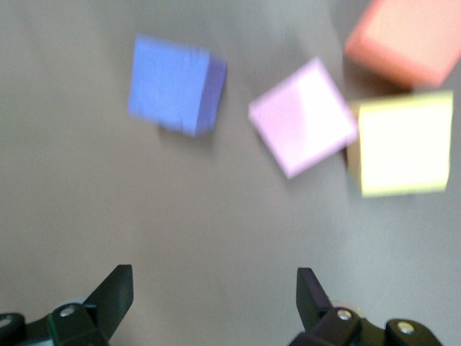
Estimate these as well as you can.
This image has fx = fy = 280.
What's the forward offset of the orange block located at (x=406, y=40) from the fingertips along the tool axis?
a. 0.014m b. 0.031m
b.
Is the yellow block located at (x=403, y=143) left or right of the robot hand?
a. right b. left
a.
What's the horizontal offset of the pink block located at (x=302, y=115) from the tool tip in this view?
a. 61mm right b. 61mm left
a.
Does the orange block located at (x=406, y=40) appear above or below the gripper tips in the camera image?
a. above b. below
a.
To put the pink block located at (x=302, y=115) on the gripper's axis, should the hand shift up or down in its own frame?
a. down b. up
b.
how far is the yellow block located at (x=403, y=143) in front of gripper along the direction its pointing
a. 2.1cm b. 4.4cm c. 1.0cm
b.
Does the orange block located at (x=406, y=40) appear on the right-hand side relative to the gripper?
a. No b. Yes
b.
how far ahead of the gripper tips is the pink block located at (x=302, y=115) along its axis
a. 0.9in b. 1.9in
b.
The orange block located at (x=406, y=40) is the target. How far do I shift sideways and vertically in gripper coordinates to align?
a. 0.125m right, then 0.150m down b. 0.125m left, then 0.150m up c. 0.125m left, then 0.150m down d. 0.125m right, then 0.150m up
d.
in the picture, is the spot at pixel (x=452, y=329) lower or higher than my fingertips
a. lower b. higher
a.
